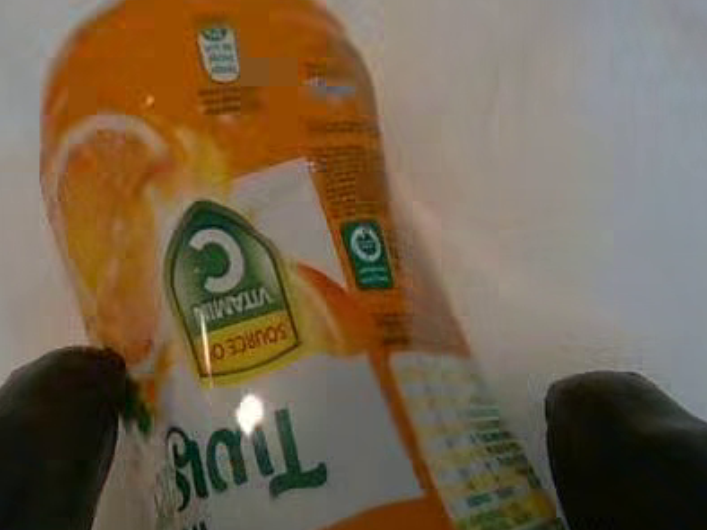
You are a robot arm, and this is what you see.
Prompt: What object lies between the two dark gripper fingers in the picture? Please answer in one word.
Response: Bottle

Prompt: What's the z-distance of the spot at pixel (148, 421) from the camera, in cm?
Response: 8.8 cm.

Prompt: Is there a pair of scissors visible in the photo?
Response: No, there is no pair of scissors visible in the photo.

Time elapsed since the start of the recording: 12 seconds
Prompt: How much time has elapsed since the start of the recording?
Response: 12 seconds

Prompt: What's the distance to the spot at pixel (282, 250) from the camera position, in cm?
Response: 8.7 cm.

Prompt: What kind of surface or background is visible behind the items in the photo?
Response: The background is a plain, pale whitish-grey surface.

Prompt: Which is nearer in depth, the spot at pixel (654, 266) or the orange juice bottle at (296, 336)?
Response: The orange juice bottle at (296, 336).

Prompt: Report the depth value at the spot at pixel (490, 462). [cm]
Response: 8.0 cm.

